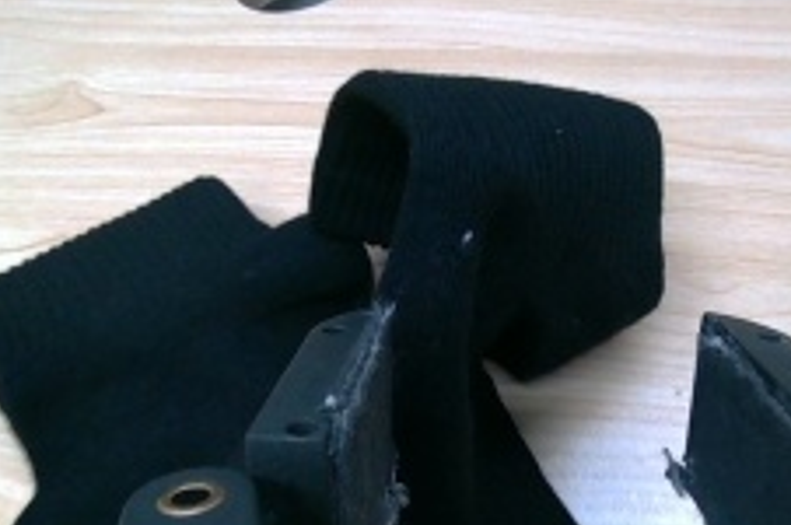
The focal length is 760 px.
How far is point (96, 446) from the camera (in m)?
0.177
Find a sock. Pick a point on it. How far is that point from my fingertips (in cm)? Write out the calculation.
Where the fingertips would meet: at (542, 390), depth ≈ 11.2 cm
Sock: at (134, 337), depth ≈ 19.0 cm
Ahead = object depth − fingertip depth = 19.0 − 11.2 = 7.8 cm
Right of the fingertips ≈ -9.6 cm
Down from the fingertips ≈ -0.9 cm
Straight-line distance = √(ahead² + right² + down²) = √(7.8² + (-9.6)² + (-0.9)²) = 12.4 cm
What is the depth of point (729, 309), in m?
0.192
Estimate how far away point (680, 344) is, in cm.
18.7
